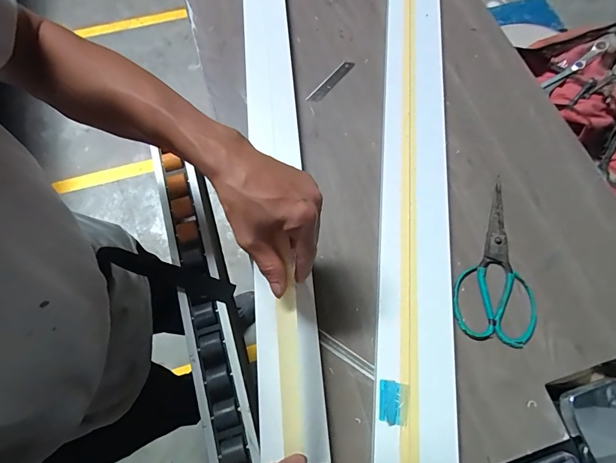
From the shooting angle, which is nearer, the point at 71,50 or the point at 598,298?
the point at 71,50

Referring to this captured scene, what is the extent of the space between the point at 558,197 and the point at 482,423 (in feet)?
1.01

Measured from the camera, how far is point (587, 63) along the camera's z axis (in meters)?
0.84

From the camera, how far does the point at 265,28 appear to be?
60.3cm

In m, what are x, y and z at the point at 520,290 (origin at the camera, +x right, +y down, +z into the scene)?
(0.259, 0.071, 0.451)

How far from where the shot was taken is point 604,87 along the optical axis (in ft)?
2.73

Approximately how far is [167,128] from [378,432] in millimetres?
355

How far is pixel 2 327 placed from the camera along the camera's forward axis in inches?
10.79

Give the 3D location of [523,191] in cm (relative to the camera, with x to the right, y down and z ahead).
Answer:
(28.9, -5.4, 49.4)

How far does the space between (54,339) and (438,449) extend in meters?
0.38

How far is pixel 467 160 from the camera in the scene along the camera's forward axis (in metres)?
0.53

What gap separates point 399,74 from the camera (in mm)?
566

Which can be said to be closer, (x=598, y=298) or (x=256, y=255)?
(x=256, y=255)

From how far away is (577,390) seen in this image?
0.39 m

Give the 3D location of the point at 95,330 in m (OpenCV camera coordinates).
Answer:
(-0.213, 0.099, 0.369)

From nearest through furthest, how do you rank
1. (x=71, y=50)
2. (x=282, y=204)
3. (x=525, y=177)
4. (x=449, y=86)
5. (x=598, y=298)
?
1. (x=282, y=204)
2. (x=71, y=50)
3. (x=598, y=298)
4. (x=525, y=177)
5. (x=449, y=86)

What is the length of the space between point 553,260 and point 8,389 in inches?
22.92

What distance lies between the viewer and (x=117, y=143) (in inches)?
63.63

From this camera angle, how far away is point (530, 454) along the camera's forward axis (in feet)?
1.27

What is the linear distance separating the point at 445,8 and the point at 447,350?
59.7 cm

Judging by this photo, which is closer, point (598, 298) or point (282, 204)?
point (282, 204)

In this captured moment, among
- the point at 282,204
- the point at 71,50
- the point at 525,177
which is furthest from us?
the point at 525,177

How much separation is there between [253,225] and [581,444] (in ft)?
1.34
